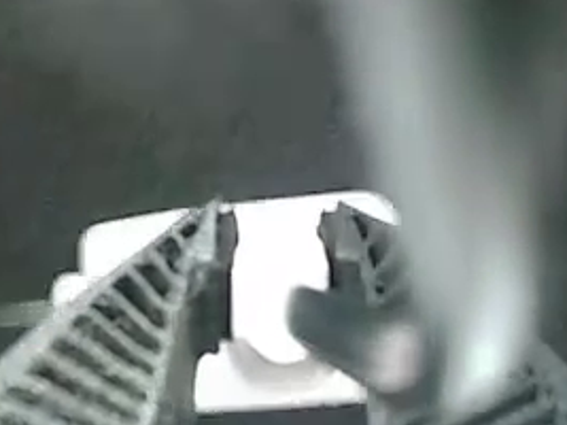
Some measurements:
Estimate depth: point (277,149).
Answer:
17.3 cm
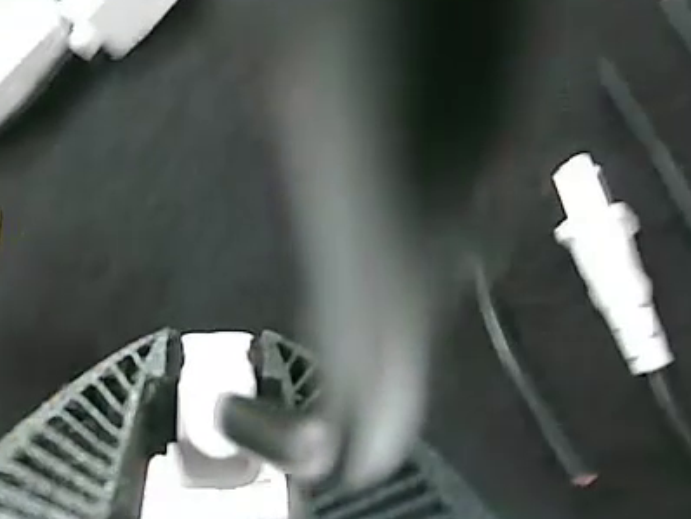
Estimate depth: point (559,499).
Answer:
19.0 cm
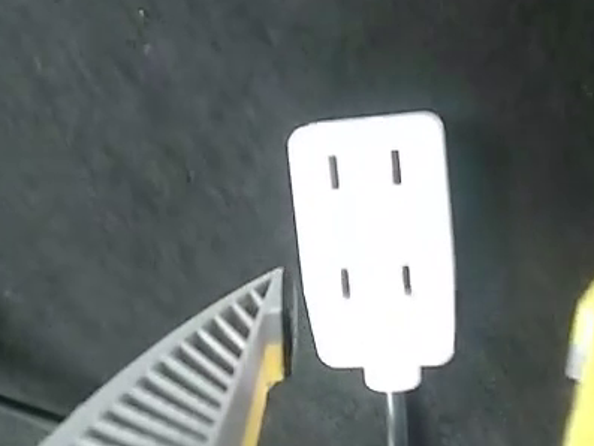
Estimate depth: point (518,410).
Answer:
14.8 cm
